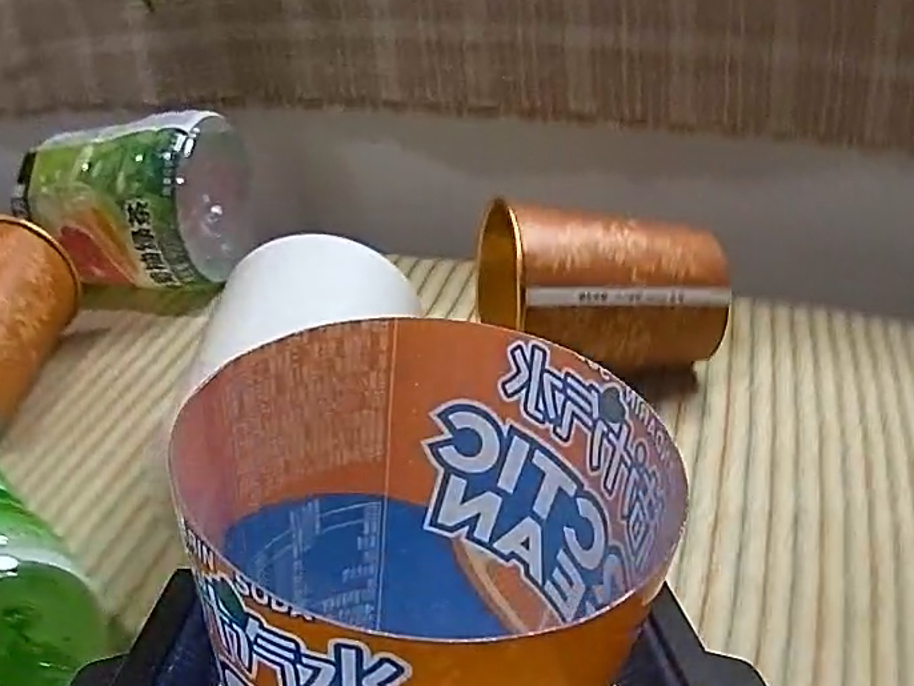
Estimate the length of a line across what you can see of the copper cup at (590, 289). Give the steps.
True size ~ 9.6 cm
Opposite edges: (478, 273), (729, 310)
Size in the image = sqrt((729 - 478)**2 + (310 - 273)**2) = 254 px
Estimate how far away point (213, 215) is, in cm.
35.7
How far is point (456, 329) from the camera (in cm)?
12.2
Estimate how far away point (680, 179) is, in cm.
37.2
